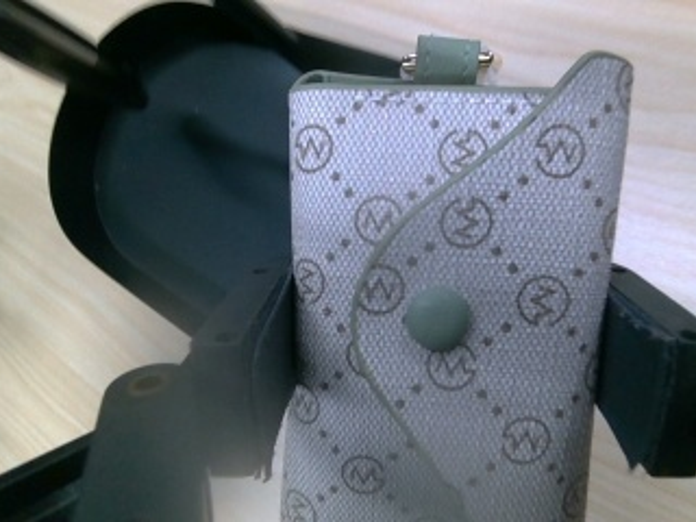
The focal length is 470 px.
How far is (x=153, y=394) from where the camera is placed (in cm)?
6.6

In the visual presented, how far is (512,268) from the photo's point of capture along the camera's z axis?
0.074 metres

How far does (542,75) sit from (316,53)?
0.105m

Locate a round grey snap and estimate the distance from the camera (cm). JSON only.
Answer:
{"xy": [436, 320], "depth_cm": 7.6}

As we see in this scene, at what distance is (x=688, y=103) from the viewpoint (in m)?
0.172

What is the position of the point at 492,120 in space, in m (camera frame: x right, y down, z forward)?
(0.023, -0.022, 0.072)

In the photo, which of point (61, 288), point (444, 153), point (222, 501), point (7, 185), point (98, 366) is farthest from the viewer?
point (7, 185)

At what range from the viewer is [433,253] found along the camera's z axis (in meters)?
0.076

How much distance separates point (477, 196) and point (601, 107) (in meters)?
0.023

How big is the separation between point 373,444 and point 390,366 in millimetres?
15

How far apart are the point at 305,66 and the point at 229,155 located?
0.067 metres

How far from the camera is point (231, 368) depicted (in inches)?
2.74

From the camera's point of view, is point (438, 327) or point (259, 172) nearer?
point (438, 327)

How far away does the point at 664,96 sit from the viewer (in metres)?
0.176

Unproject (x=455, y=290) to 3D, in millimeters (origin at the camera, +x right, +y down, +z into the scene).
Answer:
(18, 5, 77)

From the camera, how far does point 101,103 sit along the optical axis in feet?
1.014

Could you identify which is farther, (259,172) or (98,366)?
(98,366)

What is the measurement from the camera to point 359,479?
86 mm
